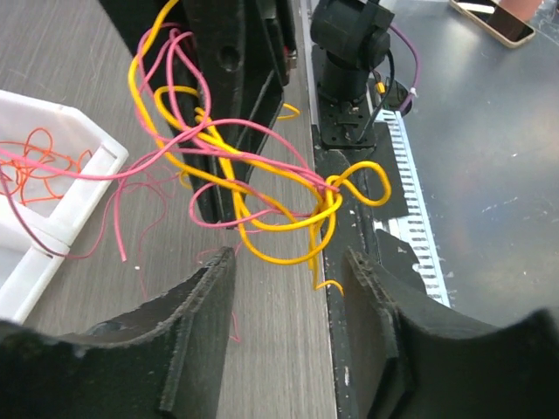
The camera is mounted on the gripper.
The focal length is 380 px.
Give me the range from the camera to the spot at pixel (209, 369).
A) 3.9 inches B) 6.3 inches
A
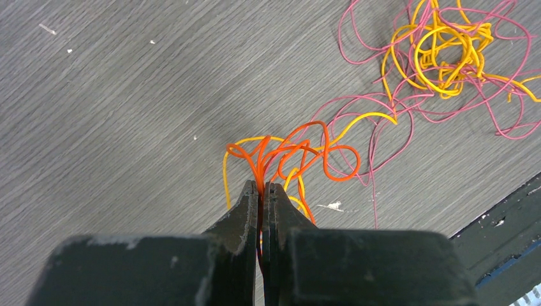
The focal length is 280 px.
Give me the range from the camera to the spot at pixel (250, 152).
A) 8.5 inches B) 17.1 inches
A
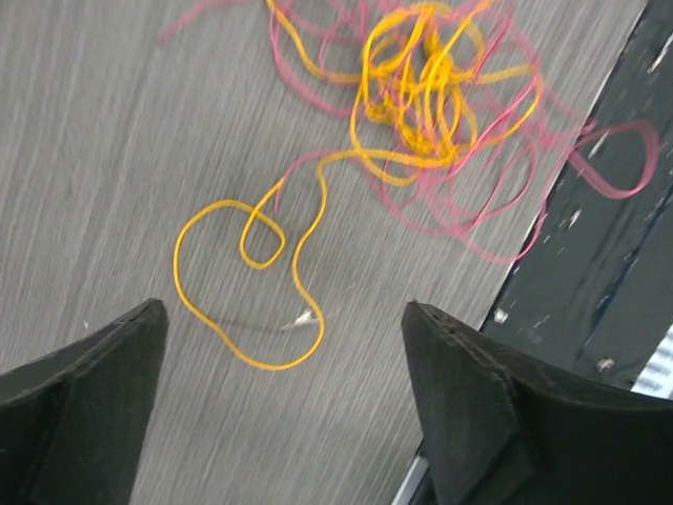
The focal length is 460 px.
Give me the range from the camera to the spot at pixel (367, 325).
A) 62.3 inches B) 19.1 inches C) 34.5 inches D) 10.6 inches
D
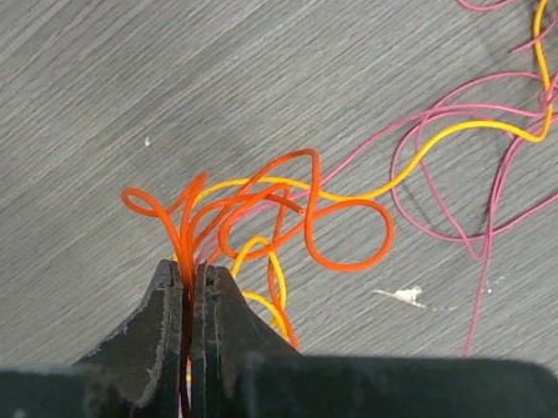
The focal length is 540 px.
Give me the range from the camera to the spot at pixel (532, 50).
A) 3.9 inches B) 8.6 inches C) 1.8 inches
B
